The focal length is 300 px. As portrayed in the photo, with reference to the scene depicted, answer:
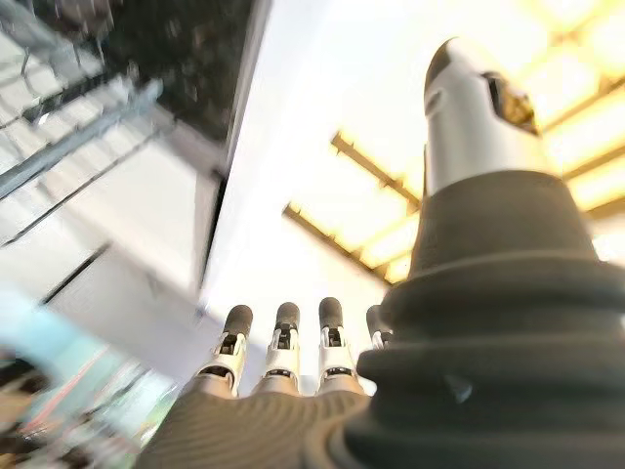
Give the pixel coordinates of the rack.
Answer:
(69, 148)

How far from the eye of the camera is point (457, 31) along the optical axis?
655mm
